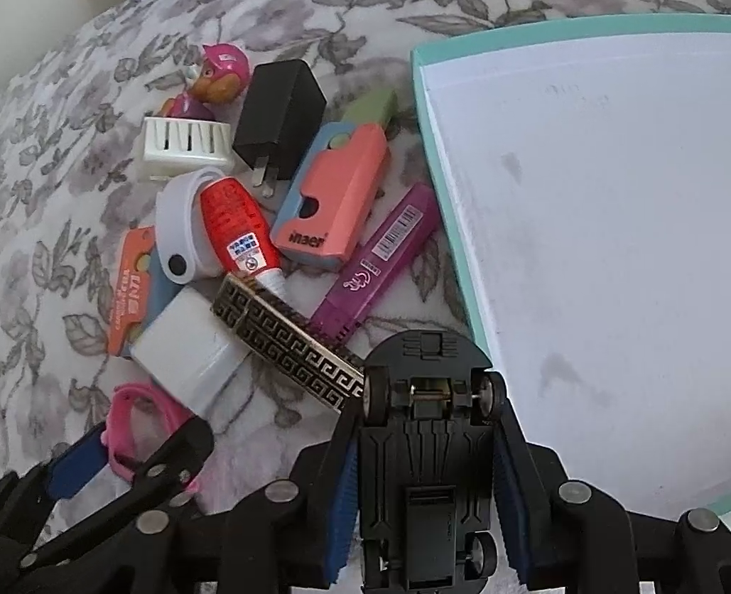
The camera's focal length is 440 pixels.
What depth does the camera see the toy car at column 425, row 468 at?
(a) 64 mm
(b) 100 mm
(c) 41 mm
(d) 155 mm
Answer: b
Tell me the distance between the camera and the tray at column 683, row 249.
(a) 155 mm
(b) 279 mm
Answer: a
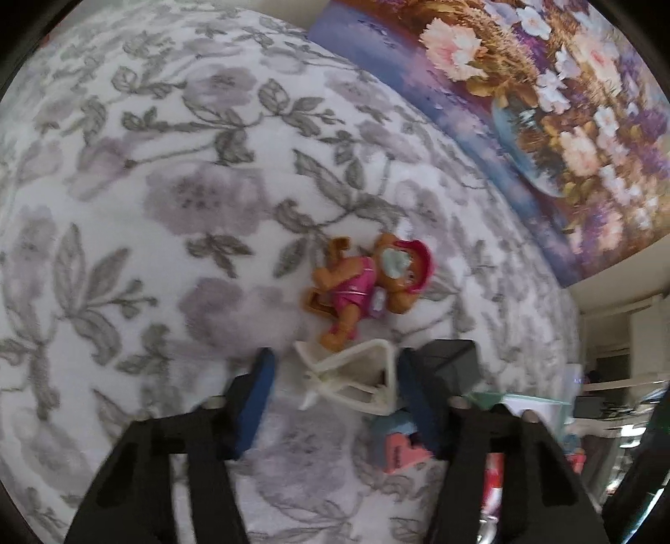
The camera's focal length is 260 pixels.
What depth does the camera see point column 478, row 123 at?
(a) 861 mm
(b) 232 mm
(c) 447 mm
(d) 120 mm
Answer: b
Tell me the distance between the camera and point column 363, row 109.
(a) 335 mm
(b) 202 mm
Answer: b
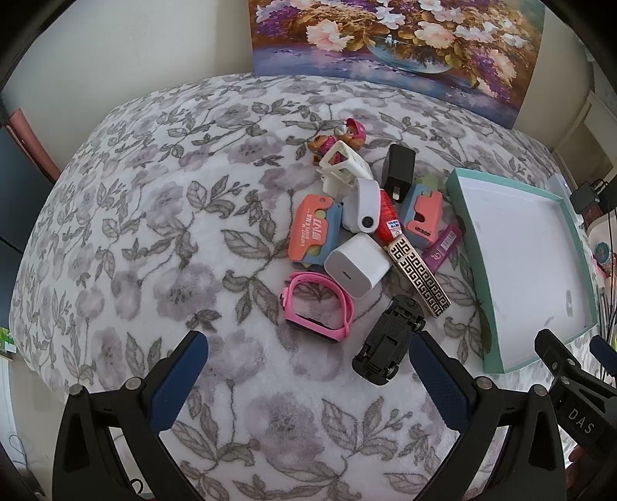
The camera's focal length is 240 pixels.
What depth does the camera see the black car at column 390, row 341 at?
(a) 44 mm
(b) 68 mm
(c) 166 mm
(d) 106 mm
Answer: c
Tell me the distance between the camera and point column 297, row 428.
(a) 163 mm
(b) 16 mm
(c) 35 mm
(d) 75 mm
Answer: a
